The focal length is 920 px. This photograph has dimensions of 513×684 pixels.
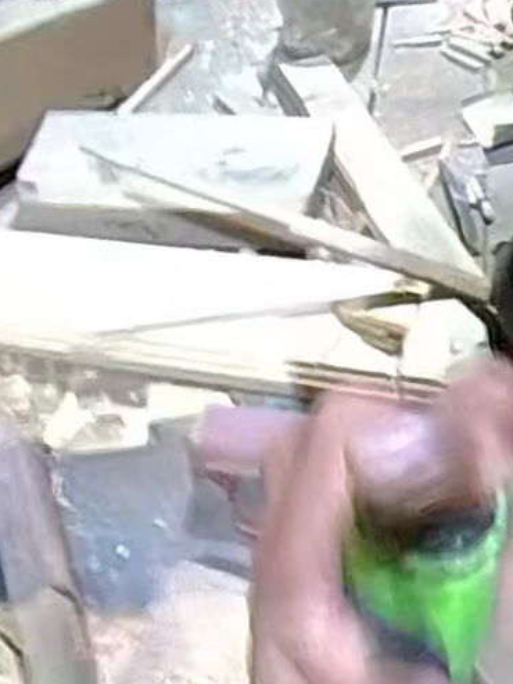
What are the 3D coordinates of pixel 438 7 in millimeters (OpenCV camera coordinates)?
(205, -374, 994)

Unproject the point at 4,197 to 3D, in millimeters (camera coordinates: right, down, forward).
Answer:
(-222, -128, 816)

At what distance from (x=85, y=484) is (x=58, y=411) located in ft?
0.232

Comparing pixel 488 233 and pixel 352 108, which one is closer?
pixel 488 233

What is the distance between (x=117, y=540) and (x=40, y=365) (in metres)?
0.165

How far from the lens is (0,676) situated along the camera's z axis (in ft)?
1.733

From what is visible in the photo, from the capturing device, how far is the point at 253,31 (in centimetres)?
100.7

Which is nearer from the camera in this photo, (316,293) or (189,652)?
(189,652)

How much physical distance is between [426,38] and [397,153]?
22.3 cm

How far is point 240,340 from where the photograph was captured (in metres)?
0.624

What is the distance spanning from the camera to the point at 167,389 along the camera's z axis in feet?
2.055

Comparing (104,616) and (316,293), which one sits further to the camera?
(316,293)

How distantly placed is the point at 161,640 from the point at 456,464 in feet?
1.081

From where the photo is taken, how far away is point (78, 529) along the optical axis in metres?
0.584

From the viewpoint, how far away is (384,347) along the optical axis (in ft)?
1.962

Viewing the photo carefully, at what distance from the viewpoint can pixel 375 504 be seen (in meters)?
0.162

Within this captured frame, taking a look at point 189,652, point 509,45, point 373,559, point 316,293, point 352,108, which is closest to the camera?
point 373,559

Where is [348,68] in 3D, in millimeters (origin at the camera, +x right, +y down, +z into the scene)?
(95, -280, 919)

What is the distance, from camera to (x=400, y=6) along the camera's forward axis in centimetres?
99.2

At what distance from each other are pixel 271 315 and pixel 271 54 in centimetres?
42.6

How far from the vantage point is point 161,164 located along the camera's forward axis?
743mm

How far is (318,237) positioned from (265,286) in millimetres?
62

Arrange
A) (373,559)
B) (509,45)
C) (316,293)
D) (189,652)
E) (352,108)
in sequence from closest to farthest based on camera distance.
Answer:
(373,559) < (189,652) < (316,293) < (352,108) < (509,45)
